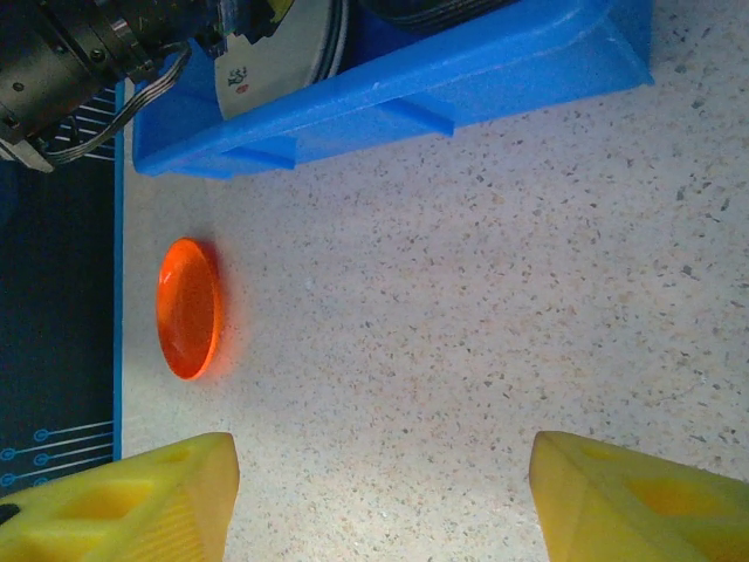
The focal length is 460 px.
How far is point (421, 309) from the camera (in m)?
0.283
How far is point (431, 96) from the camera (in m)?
0.204
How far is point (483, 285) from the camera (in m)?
0.253
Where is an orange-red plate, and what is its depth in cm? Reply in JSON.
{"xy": [187, 306], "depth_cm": 50.8}
